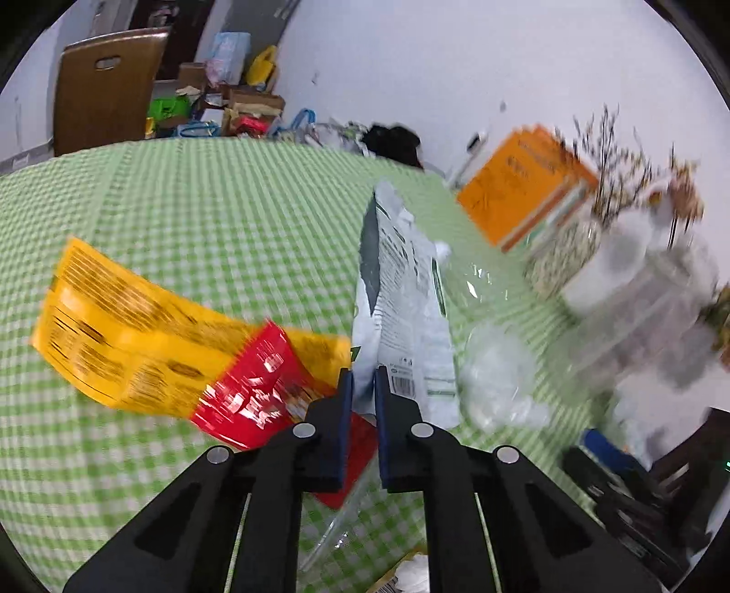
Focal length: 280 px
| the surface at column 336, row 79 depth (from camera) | 100.5 centimeters |
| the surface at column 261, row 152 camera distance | 33.1 centimeters |
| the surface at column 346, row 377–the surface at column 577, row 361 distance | 32.5 centimeters |
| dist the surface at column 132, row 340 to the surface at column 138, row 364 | 1.4 centimeters |
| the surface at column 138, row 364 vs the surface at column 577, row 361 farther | The surface at column 577, row 361 |
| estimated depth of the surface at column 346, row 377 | 10.7 centimeters |
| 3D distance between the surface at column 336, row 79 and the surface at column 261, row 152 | 109.2 centimeters |
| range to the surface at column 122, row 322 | 11.2 centimeters |
